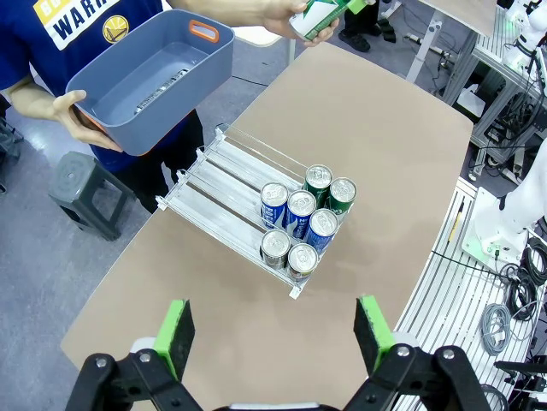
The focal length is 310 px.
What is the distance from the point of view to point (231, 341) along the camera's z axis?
0.58 metres

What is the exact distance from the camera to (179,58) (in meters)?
0.56

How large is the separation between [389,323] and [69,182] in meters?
1.43

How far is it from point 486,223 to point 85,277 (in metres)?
1.87

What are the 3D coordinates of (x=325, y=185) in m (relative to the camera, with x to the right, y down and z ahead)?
(0.093, -0.042, 0.564)

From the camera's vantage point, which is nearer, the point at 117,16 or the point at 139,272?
the point at 117,16

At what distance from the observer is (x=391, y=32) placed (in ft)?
7.45

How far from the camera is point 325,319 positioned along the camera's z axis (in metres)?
0.60

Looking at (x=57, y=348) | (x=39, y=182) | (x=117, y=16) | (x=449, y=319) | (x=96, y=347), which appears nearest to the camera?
(x=117, y=16)

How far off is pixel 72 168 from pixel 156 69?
1.04m

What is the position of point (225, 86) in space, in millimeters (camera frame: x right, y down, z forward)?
(-359, -870, 2082)

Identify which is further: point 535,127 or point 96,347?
point 535,127

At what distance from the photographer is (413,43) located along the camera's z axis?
234.4 cm

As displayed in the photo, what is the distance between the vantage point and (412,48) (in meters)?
2.31

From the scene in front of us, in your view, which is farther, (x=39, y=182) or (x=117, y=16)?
(x=39, y=182)

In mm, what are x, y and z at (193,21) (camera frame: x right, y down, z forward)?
(-160, -366, 515)

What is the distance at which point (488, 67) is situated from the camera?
170.0 centimetres

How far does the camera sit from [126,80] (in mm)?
535

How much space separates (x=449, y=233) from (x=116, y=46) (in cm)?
97.4

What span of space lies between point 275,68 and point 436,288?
6.332 ft

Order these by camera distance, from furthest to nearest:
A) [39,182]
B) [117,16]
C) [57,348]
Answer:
1. [39,182]
2. [57,348]
3. [117,16]

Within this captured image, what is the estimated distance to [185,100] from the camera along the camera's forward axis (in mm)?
497

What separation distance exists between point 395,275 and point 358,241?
0.11m
